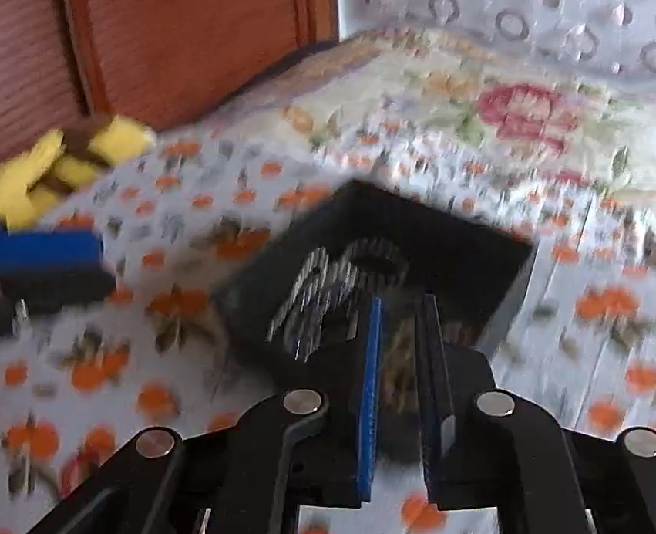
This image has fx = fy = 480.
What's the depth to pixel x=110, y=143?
It's about 62.0cm away.
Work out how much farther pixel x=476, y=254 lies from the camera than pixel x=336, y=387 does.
Just about 17.3cm.
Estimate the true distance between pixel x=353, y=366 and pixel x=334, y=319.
About 17.3cm.
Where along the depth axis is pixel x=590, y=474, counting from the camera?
I'd say 6.7cm.
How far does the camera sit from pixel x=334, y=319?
Close to 27.0cm.
